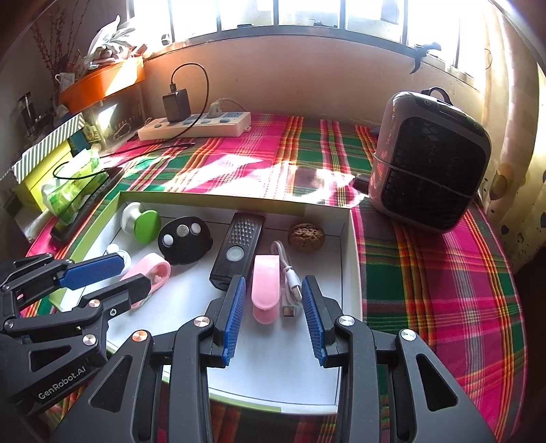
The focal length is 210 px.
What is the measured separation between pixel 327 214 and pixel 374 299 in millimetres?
80

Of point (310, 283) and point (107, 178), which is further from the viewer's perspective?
point (107, 178)

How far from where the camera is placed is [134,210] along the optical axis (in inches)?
6.98

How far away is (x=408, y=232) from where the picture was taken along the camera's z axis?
189 mm

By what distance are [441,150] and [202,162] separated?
291 mm

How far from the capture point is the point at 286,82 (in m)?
0.383

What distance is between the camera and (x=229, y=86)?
412 mm

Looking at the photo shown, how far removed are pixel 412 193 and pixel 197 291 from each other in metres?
0.207

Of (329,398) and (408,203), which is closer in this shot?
(329,398)

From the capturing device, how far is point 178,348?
60 mm

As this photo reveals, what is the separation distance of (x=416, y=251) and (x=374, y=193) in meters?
0.074

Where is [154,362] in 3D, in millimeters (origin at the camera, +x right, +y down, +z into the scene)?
(-46, 52, 60)

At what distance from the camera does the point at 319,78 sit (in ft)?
1.177

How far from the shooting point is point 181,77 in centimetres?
40.3

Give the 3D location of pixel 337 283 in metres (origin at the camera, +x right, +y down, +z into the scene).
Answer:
(0.052, 0.043, 0.155)

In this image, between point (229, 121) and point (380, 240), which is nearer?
point (380, 240)

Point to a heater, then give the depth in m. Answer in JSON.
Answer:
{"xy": [430, 170], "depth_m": 0.141}

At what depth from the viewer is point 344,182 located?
0.808 feet

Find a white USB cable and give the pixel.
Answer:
(290, 276)
